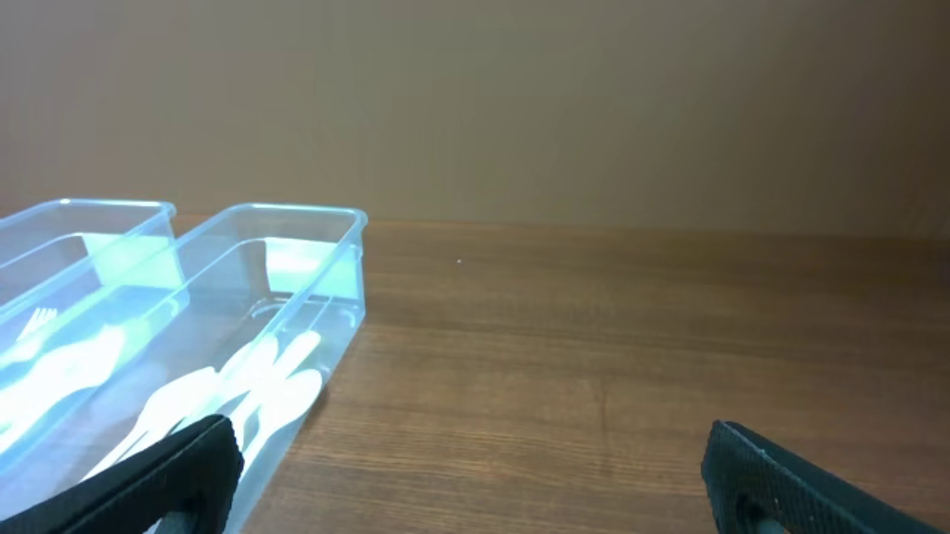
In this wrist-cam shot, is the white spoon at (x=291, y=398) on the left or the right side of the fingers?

My answer: left.

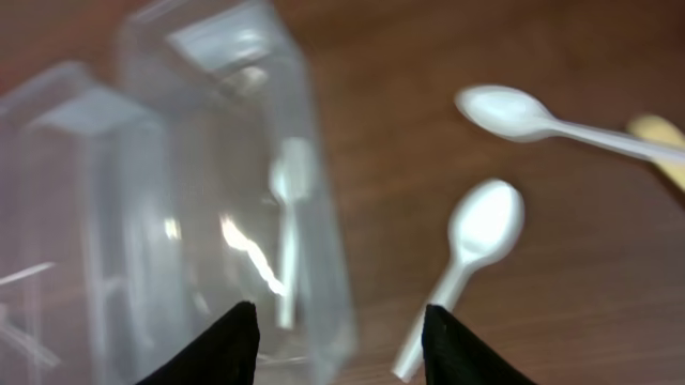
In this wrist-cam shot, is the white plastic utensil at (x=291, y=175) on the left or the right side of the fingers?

My answer: left.

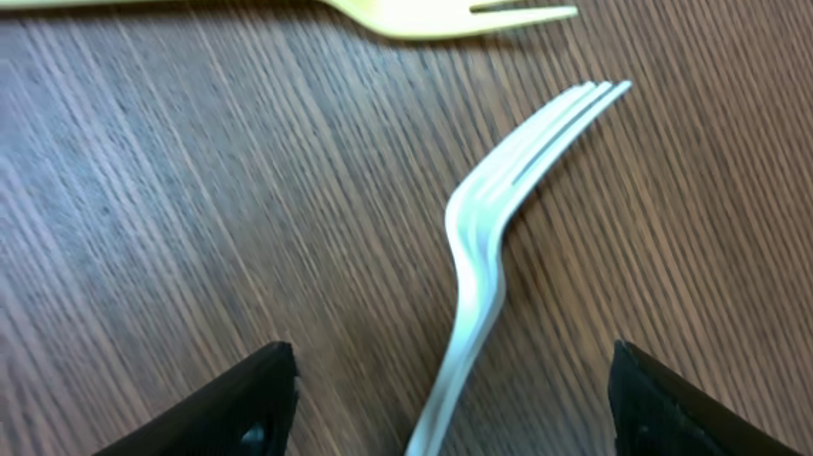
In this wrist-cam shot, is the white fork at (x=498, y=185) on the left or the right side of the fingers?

My answer: right.

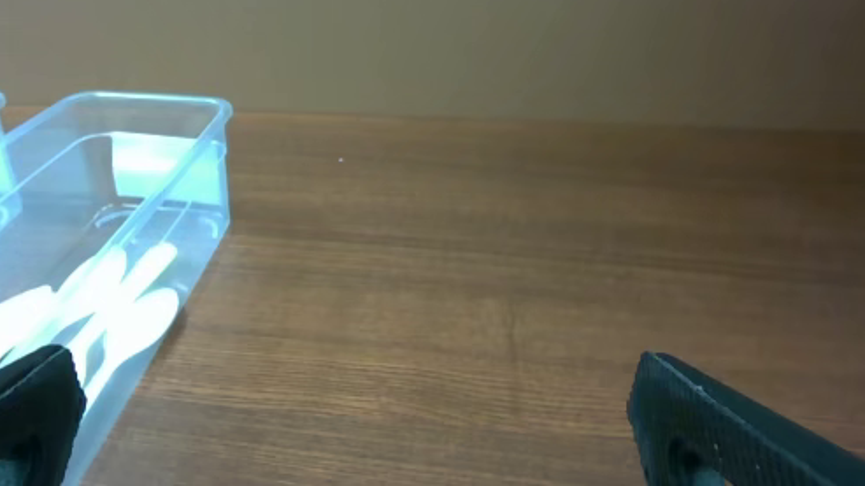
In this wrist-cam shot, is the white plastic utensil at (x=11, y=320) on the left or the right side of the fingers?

My answer: left.

